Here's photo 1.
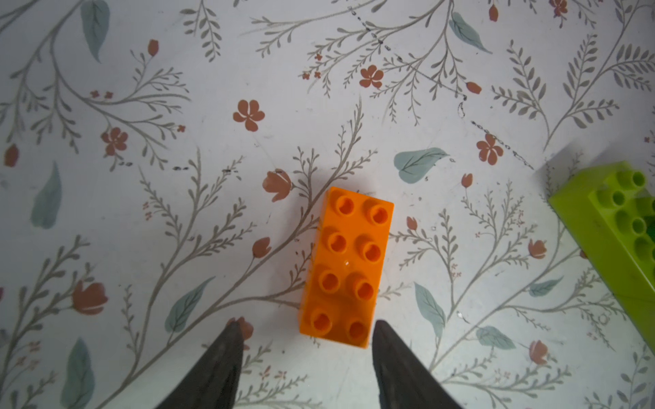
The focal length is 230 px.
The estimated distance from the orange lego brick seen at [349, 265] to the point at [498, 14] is 169 mm.
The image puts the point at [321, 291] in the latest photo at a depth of 99 mm.
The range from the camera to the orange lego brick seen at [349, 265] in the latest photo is 102 mm.
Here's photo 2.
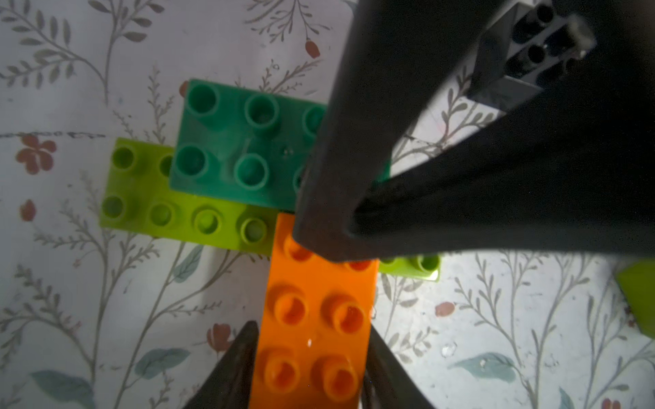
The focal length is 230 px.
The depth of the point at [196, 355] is 95 mm.
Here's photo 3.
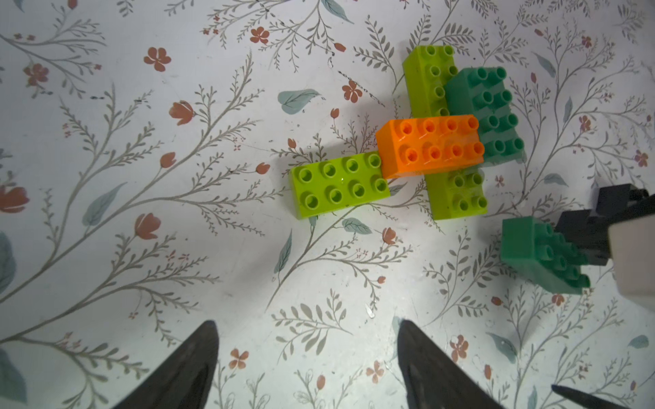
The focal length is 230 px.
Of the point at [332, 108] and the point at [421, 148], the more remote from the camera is the point at [332, 108].
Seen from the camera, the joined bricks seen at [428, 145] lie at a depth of 153 mm.
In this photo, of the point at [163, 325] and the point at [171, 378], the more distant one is the point at [163, 325].
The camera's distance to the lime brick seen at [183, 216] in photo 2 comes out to 84 mm.
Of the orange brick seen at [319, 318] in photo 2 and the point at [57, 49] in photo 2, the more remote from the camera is the point at [57, 49] in photo 2.
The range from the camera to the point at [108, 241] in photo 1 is 113 mm.
